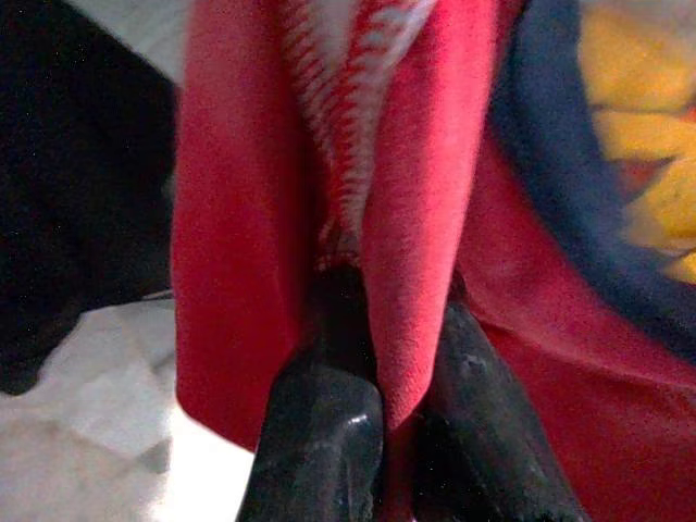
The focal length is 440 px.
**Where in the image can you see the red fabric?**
x=413, y=218

